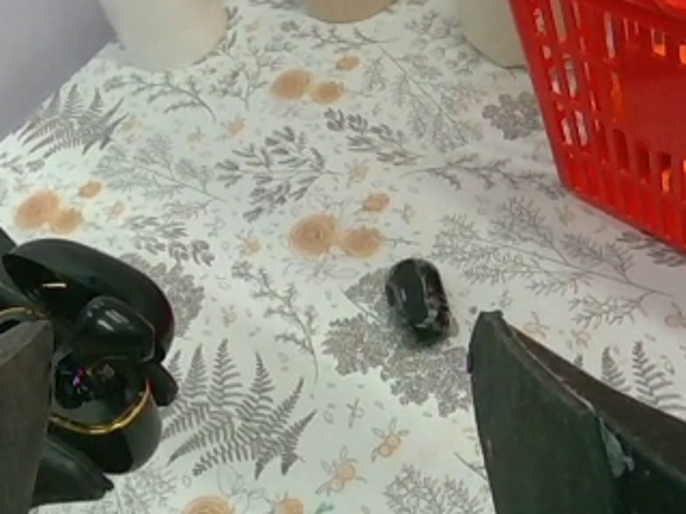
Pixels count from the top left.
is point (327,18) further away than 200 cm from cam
no
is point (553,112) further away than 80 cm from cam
no
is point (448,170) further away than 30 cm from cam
yes
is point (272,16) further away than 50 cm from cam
yes
